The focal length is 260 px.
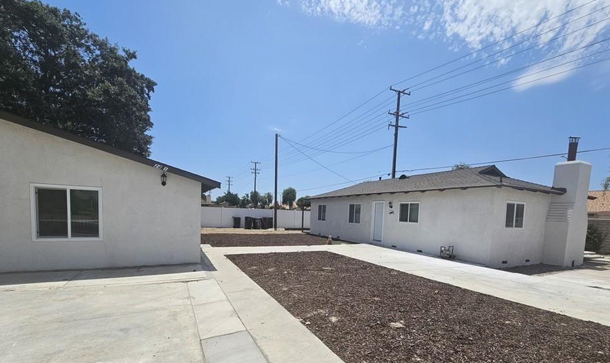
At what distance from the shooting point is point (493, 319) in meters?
4.20

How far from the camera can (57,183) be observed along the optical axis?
5.92m

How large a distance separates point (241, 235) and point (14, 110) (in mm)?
12589

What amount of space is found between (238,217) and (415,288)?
69.6 feet

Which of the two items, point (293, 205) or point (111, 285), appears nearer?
point (111, 285)

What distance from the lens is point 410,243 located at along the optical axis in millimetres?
12170

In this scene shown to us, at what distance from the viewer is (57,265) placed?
5942mm

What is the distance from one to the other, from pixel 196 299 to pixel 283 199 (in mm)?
56372

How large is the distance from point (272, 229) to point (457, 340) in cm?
2056

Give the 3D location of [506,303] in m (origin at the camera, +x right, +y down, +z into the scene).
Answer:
(3.76, 2.30, 5.02)

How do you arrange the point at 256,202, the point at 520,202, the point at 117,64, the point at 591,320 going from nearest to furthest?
the point at 591,320, the point at 520,202, the point at 117,64, the point at 256,202

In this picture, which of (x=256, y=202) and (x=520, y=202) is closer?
(x=520, y=202)

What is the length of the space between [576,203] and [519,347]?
35.2ft

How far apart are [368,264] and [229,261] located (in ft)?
14.4

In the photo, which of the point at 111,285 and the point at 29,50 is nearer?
the point at 111,285

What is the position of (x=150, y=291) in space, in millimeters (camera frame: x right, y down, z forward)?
(-2882, 2064, 4831)

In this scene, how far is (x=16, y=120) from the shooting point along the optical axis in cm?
547

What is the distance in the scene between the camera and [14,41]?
12.3 meters

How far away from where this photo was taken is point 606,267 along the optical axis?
34.1ft

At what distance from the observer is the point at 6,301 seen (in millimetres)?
4019

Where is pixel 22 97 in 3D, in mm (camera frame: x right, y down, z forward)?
(-13254, -3936, 12031)

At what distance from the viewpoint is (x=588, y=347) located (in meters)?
3.43

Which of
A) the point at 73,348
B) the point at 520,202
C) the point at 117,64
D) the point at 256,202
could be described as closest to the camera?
the point at 73,348
